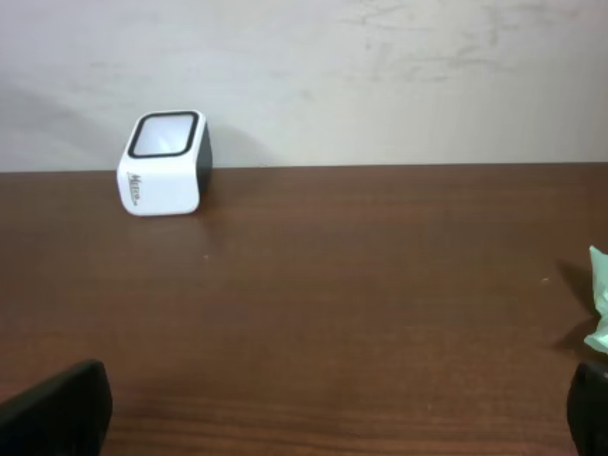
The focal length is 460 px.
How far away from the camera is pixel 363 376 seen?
0.314m

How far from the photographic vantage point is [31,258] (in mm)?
490

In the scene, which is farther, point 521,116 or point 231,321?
point 521,116

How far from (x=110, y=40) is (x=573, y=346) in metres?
0.612

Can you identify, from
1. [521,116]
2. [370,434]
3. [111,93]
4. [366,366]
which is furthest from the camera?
[111,93]

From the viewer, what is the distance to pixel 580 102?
1.814 feet

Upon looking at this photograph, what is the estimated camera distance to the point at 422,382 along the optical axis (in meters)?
0.306

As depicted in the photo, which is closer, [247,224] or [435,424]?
[435,424]

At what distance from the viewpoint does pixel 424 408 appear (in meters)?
0.287

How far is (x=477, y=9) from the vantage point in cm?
51.8

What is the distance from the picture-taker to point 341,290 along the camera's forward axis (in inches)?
15.66

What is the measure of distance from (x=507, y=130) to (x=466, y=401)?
16.32 inches

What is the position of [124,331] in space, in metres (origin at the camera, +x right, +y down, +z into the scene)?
(-0.143, 0.083, 0.378)

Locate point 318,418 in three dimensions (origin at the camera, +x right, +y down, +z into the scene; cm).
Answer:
(1.0, 12.0, 29.0)

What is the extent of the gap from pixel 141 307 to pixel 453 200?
35.1 cm

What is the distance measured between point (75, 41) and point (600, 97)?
67.4 centimetres

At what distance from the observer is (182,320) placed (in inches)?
15.11

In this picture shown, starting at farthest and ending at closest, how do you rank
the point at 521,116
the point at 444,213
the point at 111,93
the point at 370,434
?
1. the point at 111,93
2. the point at 521,116
3. the point at 444,213
4. the point at 370,434

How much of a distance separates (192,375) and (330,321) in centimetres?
11.0

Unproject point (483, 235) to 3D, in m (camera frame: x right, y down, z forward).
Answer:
(0.184, 0.008, 0.454)

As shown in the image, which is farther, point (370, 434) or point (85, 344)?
point (85, 344)

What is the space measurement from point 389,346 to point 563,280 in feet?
0.569

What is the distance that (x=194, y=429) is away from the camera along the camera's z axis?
29.2 centimetres
